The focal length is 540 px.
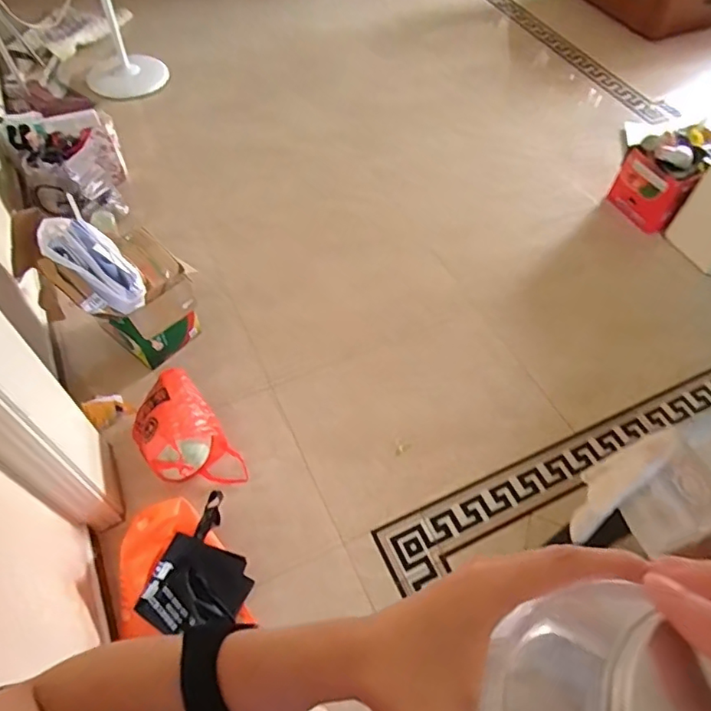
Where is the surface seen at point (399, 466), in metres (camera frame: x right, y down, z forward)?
(0.123, 0.311, 1.500)

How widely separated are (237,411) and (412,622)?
1326 mm

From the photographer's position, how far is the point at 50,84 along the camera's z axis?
2.168m

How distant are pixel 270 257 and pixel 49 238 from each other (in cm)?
78.8

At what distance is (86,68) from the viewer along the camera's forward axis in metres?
2.279

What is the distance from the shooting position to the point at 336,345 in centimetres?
172.9

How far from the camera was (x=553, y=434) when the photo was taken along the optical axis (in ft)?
5.137

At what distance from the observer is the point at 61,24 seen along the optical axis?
2138mm

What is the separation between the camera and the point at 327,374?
1665 mm

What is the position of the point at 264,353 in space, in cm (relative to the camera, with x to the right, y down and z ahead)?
(-28.4, -0.6, 168.3)

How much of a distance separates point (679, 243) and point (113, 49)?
2367mm

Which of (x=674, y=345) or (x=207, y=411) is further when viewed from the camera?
(x=674, y=345)

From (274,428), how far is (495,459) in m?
0.629

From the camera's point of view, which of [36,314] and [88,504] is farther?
[36,314]

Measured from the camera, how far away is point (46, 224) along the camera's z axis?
130.2cm

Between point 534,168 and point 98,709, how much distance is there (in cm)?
232.9

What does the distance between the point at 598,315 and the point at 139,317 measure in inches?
56.77

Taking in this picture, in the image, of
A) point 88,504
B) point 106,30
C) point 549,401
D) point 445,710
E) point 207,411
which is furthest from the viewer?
point 106,30

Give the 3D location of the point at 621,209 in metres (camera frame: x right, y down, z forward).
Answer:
(1.016, -0.557, 2.054)

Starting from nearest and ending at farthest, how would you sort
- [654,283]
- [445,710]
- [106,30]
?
[445,710] < [654,283] < [106,30]

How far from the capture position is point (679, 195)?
1.879 meters

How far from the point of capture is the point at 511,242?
2020 millimetres

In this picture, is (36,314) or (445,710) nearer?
(445,710)
